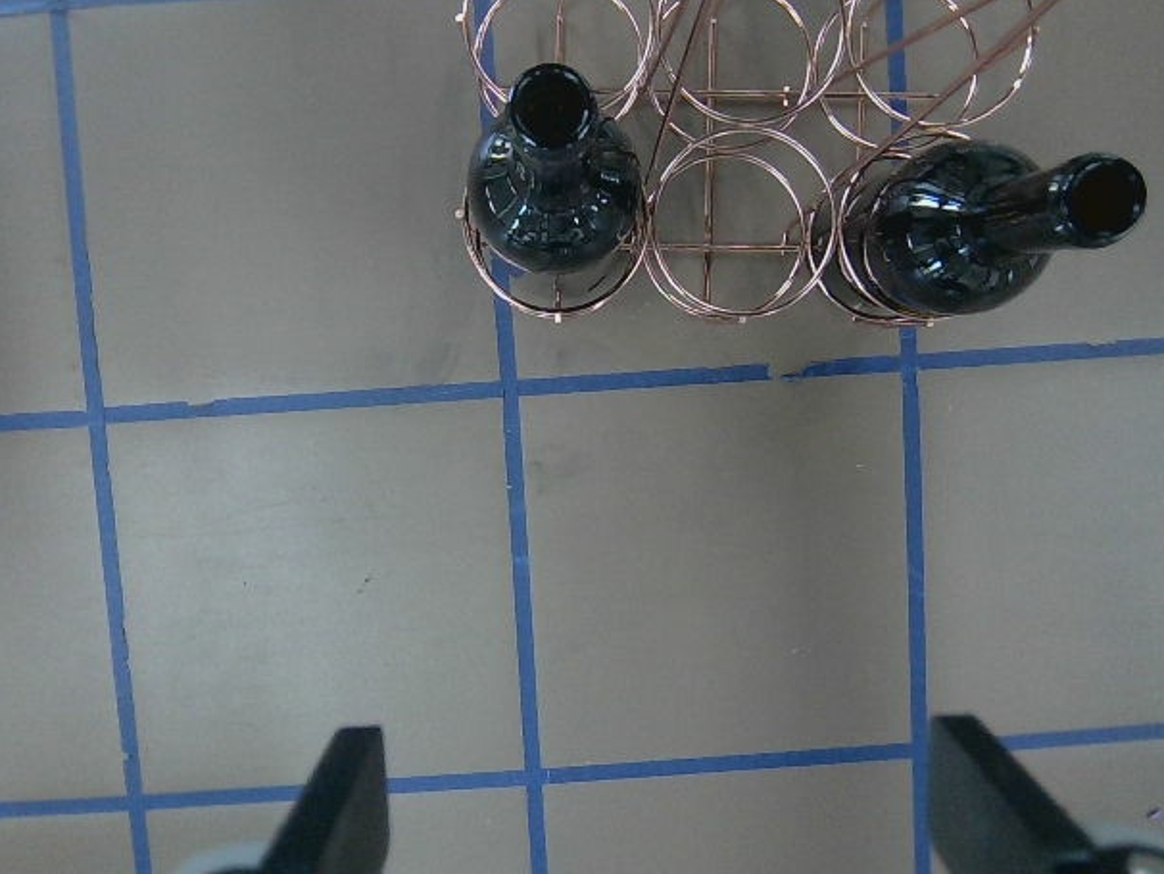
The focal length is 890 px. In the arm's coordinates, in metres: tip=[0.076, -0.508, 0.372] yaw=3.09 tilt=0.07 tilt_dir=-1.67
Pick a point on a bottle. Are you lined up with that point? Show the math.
Bottle: at (552, 191)
Going straight down, the gripper lands at: (604, 497)
Gap right in the picture ≈ -0.022 m
Gap up in the picture ≈ 0.137 m
Picture right, in the arm's axes = (cos(yaw), sin(yaw)) = (cos(3.09), sin(3.09)) = (-0.999, 0.052)
Picture up, in the arm's axes = (-sin(yaw), cos(yaw)) = (-0.052, -0.999)
Move = gap right × picture right + gap up × picture up = -0.022 × (-0.999, 0.052) + 0.137 × (-0.052, -0.999) = (0.015, -0.138) m
New position = tip + move = (0.076, -0.508) + (0.015, -0.138) = (0.091, -0.646) m
Distance to move = √(0.015² + (-0.138)²) = 0.139 m
Lined up (within 0.02 m)? 0.139 ≥ 0.02, so no
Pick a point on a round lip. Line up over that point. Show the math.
Round lip: at (561, 75)
Going straight down, the gripper lands at: (604, 497)
Gap right in the picture ≈ -0.017 m
Gap up in the picture ≈ 0.157 m
Picture right, in the arm's axes = (cos(yaw), sin(yaw)) = (cos(3.09), sin(3.09)) = (-0.999, 0.052)
Picture up, in the arm's axes = (-sin(yaw), cos(yaw)) = (-0.052, -0.999)
Move = gap right × picture right + gap up × picture up = -0.017 × (-0.999, 0.052) + 0.157 × (-0.052, -0.999) = (0.009, -0.158) m
New position = tip + move = (0.076, -0.508) + (0.009, -0.158) = (0.085, -0.666) m
Distance to move = √(0.009² + (-0.158)²) = 0.158 m
Lined up already (within 0.02 m)? 0.158 ≥ 0.02, so no
